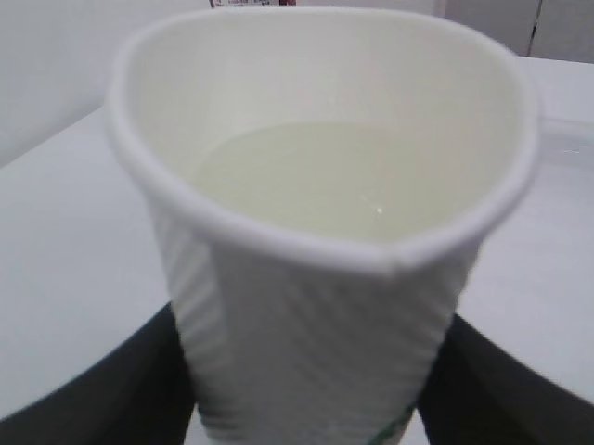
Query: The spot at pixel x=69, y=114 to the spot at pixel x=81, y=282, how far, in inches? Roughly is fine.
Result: about 11 inches
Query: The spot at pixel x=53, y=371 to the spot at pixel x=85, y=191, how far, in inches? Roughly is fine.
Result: about 7 inches
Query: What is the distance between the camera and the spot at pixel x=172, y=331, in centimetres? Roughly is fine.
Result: about 10 centimetres
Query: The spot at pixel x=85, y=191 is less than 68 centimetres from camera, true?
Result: yep
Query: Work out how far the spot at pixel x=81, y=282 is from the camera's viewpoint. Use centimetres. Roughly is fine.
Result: about 31 centimetres
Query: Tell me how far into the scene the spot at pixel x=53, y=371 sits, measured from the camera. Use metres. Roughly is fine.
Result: about 0.26 metres
